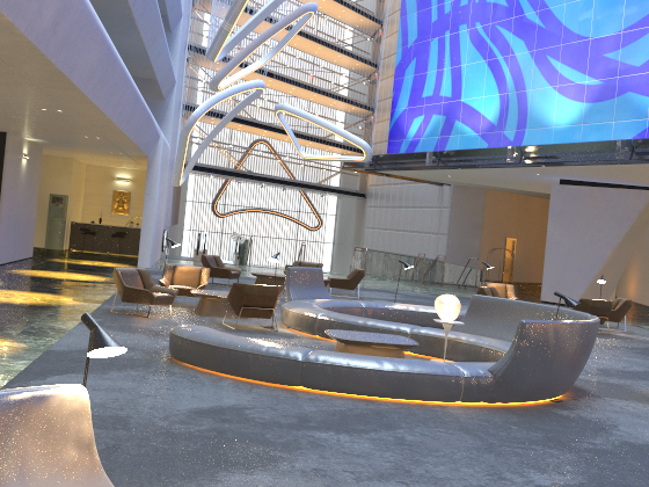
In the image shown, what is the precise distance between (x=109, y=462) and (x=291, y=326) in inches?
395

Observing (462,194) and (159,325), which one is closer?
(159,325)

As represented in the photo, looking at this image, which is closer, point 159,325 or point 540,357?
point 540,357

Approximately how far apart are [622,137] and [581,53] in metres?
3.42

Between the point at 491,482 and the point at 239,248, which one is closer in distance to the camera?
the point at 491,482

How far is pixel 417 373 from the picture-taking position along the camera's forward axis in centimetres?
1105

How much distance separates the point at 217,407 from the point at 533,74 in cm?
2565

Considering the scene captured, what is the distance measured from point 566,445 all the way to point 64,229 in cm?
3095

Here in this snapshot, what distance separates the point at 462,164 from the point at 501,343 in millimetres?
19746

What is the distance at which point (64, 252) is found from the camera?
36.6 meters

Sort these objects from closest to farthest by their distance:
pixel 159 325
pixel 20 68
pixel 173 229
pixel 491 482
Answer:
1. pixel 491 482
2. pixel 20 68
3. pixel 159 325
4. pixel 173 229

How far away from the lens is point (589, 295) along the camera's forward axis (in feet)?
111

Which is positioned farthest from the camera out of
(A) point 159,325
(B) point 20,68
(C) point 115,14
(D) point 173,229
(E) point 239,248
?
(D) point 173,229

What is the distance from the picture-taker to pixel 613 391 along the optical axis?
13754mm

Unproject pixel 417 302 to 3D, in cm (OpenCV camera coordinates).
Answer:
(252, 158, 2803)

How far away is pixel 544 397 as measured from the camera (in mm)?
11950

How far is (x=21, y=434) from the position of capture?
14.0 ft

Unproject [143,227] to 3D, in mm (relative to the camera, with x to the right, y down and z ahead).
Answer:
(-5638, -487, 31687)

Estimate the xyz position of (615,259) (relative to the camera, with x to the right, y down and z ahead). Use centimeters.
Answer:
(944, 50, 3386)

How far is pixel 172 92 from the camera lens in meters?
38.6

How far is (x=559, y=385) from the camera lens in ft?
39.6

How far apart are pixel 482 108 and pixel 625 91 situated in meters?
7.33

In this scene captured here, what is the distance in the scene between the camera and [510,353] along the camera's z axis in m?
11.4
